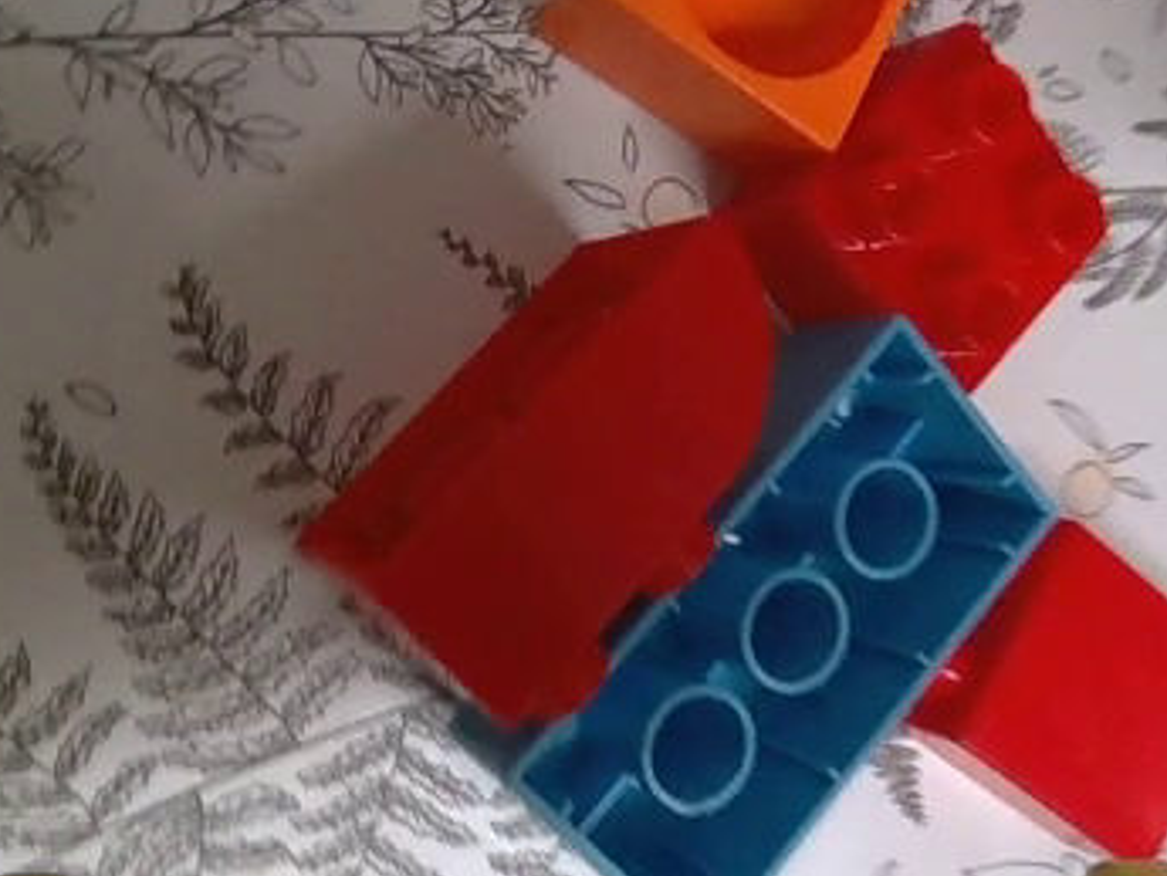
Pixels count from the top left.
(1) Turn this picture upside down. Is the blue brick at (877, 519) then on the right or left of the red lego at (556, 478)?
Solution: left
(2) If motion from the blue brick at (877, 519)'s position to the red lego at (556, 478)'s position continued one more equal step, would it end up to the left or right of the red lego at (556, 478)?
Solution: left
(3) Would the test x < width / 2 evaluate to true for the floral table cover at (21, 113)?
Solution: yes
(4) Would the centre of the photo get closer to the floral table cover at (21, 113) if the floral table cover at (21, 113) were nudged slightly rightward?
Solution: yes
